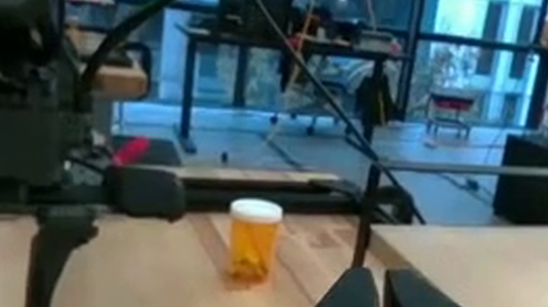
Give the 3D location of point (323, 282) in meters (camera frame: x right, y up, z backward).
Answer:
(0.046, -0.120, -0.623)

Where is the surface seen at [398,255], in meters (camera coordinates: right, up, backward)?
(0.056, -0.046, -0.299)

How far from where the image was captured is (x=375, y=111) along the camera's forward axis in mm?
4581

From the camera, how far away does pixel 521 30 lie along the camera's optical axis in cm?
472.3

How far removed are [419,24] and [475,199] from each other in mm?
1281

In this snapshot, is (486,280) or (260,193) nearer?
(486,280)

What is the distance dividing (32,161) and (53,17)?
2.71 inches

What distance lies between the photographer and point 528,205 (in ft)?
12.095

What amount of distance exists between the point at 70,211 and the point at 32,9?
10.5 centimetres

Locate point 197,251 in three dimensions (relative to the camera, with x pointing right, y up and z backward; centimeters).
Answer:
(-7.2, -9.5, -66.1)

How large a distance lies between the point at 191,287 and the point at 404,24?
4218 millimetres

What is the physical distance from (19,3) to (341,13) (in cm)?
431.0

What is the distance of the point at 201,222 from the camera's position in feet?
2.432

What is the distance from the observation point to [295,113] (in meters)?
4.525

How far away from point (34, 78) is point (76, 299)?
0.247 metres

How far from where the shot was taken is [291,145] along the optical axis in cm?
417.3

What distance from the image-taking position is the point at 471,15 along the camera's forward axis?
4.636 meters

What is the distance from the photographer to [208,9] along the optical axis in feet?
14.019

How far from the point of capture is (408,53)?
178.83 inches
